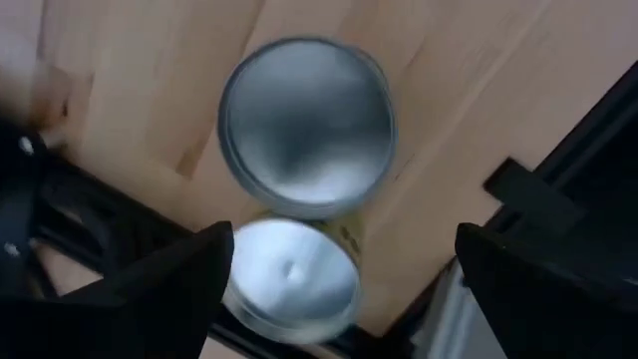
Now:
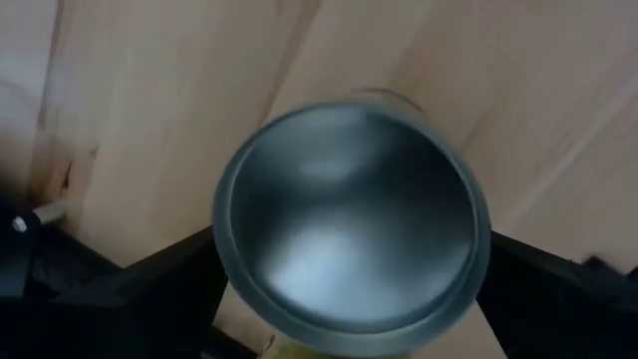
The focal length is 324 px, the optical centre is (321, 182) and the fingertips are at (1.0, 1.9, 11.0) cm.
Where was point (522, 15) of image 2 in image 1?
out of view
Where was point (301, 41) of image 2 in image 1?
out of view
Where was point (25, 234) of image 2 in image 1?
[29, 160]
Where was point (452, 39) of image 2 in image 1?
out of view
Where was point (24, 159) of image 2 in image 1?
[25, 88]
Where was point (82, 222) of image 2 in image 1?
[81, 151]
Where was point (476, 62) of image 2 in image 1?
out of view
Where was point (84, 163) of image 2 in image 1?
[81, 91]
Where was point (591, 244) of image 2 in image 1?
[506, 149]
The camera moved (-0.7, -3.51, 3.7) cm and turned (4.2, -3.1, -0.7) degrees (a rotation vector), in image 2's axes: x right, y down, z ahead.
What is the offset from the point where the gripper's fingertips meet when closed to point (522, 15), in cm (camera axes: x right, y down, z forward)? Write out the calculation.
Same point in image 1: out of view, so can't triangulate
Depth by eye ~ 13.5 cm
Right of the camera ~ 8.5 cm
Down from the camera ~ -7.1 cm
Offset = (right, down, depth) - fingertips = (8.5, -7.1, 13.5) - (1.0, 1.9, 11.0) = (7.5, -9.0, 2.5) cm
Between the fingers? no
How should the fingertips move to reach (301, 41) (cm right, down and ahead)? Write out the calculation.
Same point in image 1: out of view, so can't triangulate
Depth by eye ~ 15.2 cm
Right of the camera = (x - centre x) * depth / focal length = (301 - 321) * 15.2 / 324 = -0.9 cm
Down from the camera = (y - centre y) * depth / focal length = (41 - 182) * 15.2 / 324 = -6.6 cm
Offset = (right, down, depth) - fingertips = (-0.9, -6.6, 15.2) - (1.0, 1.9, 11.0) = (-1.9, -8.5, 4.2) cm
Between the fingers? no
